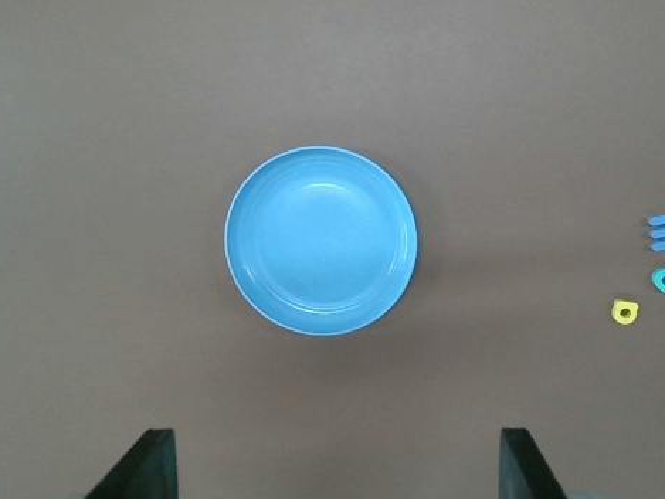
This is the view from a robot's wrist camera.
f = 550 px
(1) Out of point (165, 399) and point (565, 189), which is closer in?
Solution: point (565, 189)
(2) Farther one, point (562, 12) or point (36, 407)?
Solution: point (36, 407)
(3) Range to point (190, 6)? In centimeters, please. Digits only.
Solution: 55.5
